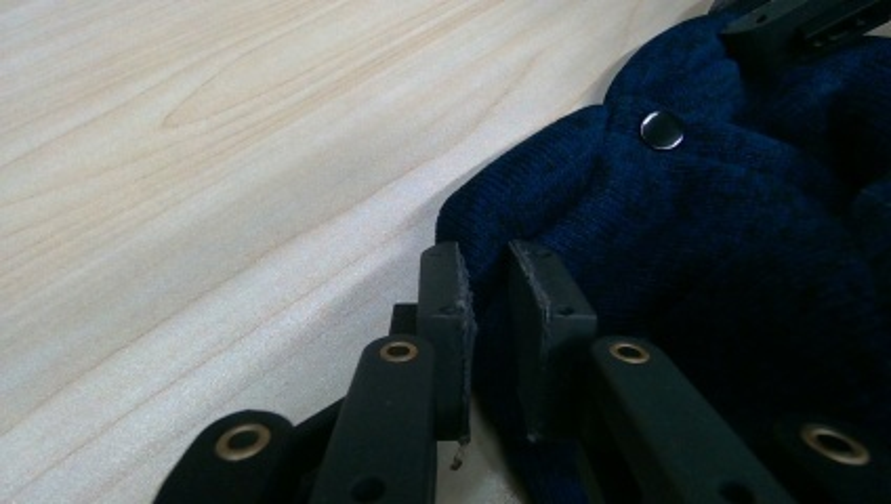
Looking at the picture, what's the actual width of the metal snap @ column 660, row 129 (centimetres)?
1.1cm
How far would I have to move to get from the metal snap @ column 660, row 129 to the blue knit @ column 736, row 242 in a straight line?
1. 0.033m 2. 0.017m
1
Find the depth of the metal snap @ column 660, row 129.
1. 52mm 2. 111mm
2
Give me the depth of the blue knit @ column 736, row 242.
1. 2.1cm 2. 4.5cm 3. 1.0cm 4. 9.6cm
4
